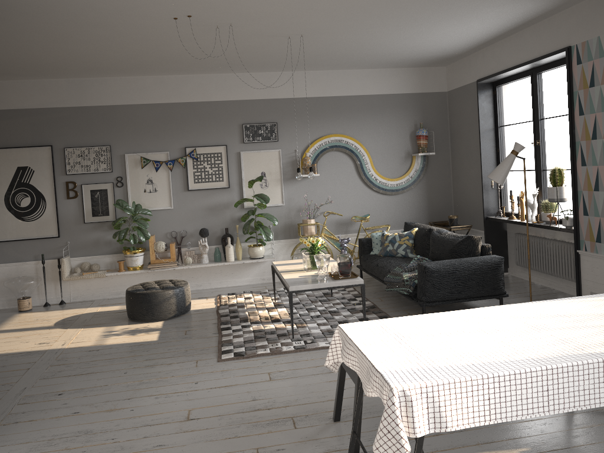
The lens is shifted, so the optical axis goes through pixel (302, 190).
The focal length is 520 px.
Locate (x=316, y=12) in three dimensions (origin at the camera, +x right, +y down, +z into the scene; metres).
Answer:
(0.13, -1.63, 4.77)

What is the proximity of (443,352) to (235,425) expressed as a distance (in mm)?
1704

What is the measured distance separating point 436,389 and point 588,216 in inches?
158

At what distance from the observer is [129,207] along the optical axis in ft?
22.0

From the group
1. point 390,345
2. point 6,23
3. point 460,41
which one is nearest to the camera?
point 390,345

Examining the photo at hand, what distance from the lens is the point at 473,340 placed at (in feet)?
7.42

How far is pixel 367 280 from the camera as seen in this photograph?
7.20 m

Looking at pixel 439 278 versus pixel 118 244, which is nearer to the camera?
pixel 439 278

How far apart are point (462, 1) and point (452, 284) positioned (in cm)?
263

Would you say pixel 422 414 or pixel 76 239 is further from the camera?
pixel 76 239

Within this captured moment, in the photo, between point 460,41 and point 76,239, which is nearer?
point 460,41

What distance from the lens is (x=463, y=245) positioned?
5416 mm

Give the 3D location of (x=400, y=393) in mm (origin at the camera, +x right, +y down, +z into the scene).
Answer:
(346, 709, 1829)

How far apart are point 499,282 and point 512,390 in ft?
11.4

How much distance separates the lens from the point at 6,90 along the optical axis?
6858 mm

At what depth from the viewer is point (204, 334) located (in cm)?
520

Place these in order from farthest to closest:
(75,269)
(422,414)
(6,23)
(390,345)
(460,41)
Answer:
(75,269)
(460,41)
(6,23)
(390,345)
(422,414)

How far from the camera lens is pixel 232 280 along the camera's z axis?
24.3 feet

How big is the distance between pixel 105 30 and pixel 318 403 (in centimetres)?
380

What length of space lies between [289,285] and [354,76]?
3.87 m

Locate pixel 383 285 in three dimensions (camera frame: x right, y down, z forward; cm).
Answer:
(106, 124, 683)

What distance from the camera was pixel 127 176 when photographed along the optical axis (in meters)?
7.12

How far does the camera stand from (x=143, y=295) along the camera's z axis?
5.75 metres
